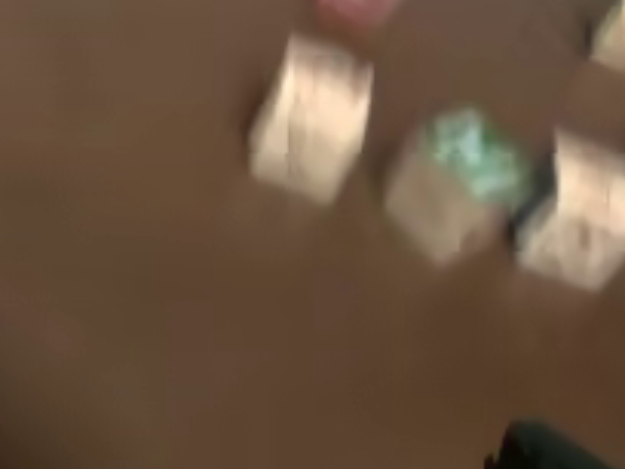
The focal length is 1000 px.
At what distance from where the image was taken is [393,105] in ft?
1.286

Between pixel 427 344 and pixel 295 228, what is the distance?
53 mm

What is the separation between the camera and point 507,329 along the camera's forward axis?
1.102 feet

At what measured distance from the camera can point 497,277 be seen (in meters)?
0.351

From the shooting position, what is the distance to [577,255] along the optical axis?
36.1cm

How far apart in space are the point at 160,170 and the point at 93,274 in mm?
51

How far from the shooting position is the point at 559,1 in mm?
506

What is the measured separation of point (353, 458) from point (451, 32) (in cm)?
22.9

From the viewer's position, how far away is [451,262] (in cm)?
34.6

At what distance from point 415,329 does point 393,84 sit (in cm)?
12.1

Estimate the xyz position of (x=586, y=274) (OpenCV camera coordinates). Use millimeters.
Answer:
(91, 12, 368)

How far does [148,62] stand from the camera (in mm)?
350

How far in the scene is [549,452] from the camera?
92 mm

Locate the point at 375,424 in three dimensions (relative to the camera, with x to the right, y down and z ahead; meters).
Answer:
(0.015, 0.051, 0.289)

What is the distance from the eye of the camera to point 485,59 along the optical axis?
441 mm

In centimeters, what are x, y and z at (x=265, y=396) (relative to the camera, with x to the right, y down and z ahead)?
(-1.4, 4.3, 27.9)
